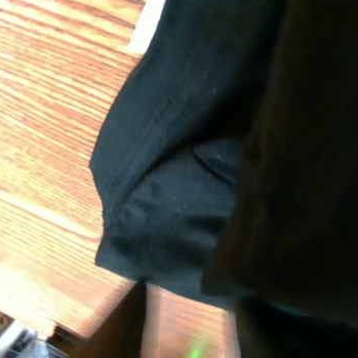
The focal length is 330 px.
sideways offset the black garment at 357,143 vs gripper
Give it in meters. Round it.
right: 0.06
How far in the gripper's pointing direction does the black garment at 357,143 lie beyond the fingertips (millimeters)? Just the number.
37
